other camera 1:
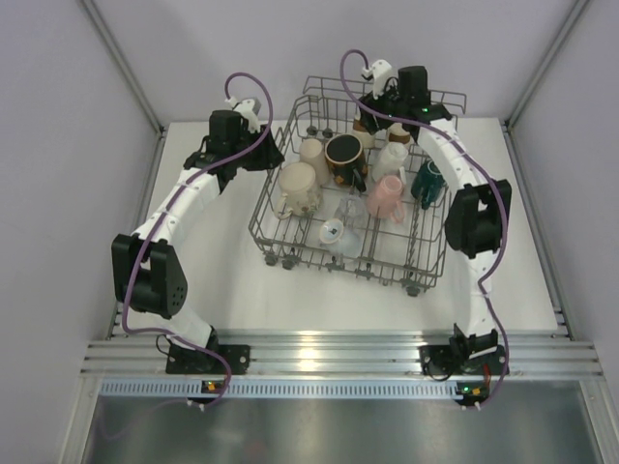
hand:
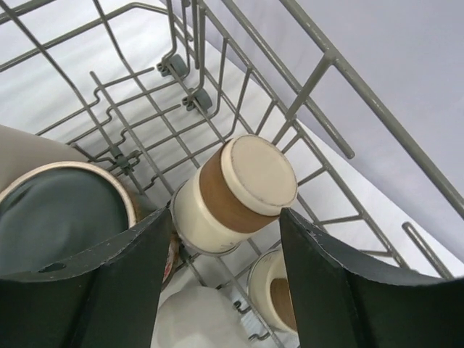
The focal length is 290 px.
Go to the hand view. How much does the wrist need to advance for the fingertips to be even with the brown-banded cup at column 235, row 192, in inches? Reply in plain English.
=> I'd say 1.3 inches.
